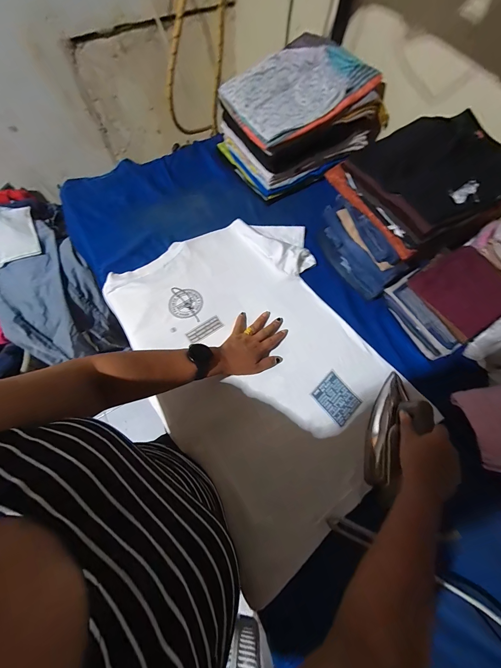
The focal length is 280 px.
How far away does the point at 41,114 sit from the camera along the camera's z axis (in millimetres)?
1015

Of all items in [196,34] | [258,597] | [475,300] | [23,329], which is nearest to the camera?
[258,597]

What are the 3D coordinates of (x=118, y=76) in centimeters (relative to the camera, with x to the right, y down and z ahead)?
(-49.8, -96.8, 103.7)

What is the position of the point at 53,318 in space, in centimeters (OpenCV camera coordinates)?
(-60.8, -4.7, 85.0)

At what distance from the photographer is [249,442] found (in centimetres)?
49.0

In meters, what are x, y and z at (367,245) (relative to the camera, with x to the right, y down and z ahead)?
(0.244, -0.185, 0.575)

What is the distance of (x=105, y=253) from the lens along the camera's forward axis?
0.668m

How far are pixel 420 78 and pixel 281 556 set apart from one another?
1.020 meters

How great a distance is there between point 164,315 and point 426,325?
523mm

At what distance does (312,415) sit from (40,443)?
0.413 meters

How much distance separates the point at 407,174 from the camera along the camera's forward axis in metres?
0.498

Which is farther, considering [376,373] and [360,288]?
[360,288]

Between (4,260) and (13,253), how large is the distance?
33 mm

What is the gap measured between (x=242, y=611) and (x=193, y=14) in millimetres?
1921

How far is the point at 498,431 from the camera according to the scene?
1.512 feet

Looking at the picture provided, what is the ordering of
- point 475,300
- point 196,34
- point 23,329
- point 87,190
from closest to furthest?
1. point 475,300
2. point 87,190
3. point 23,329
4. point 196,34

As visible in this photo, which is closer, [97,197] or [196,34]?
[97,197]

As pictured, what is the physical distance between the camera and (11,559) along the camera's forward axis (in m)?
0.156

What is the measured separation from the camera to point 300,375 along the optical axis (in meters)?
0.549

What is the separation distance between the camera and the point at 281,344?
57.5cm

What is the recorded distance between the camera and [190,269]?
0.632 metres

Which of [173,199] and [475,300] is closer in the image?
[475,300]

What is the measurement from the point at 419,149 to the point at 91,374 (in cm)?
67.7
